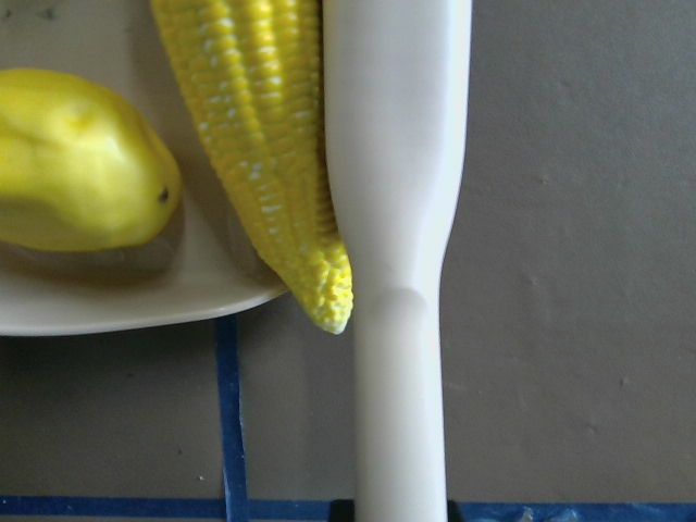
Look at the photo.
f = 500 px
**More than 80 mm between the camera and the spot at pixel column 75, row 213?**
Yes

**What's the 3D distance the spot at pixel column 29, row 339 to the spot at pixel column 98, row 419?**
46 mm

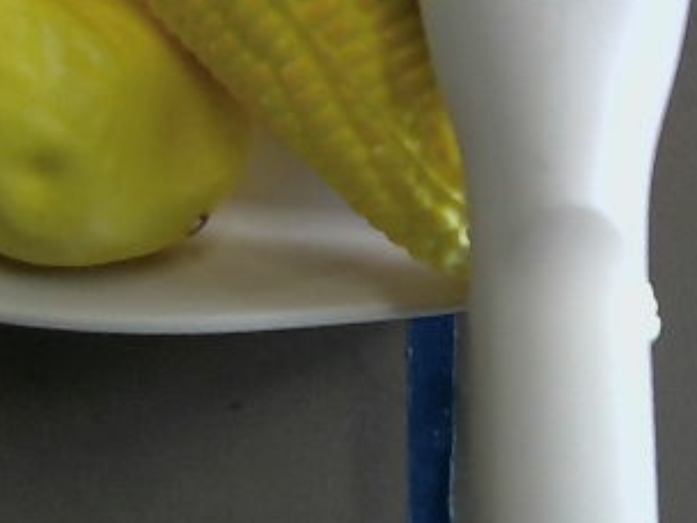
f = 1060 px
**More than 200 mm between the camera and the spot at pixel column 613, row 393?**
No

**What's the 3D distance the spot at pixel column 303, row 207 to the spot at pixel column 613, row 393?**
109 mm

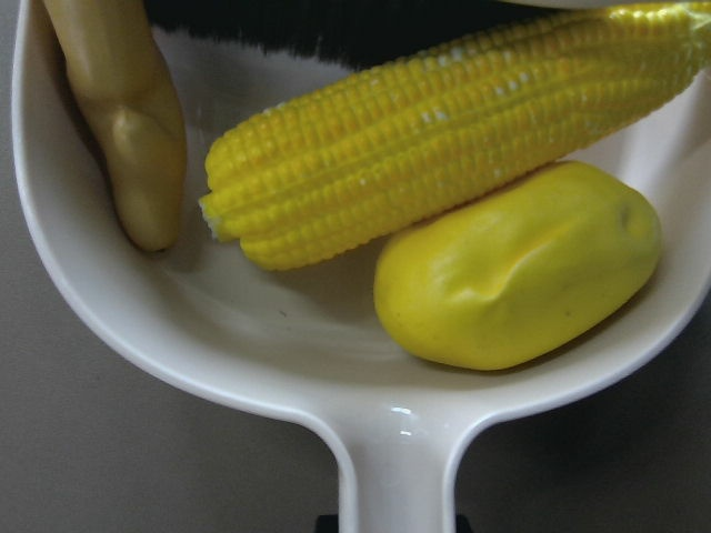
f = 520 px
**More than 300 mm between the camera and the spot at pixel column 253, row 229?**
No

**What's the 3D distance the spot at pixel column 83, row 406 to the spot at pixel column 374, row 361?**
111 mm

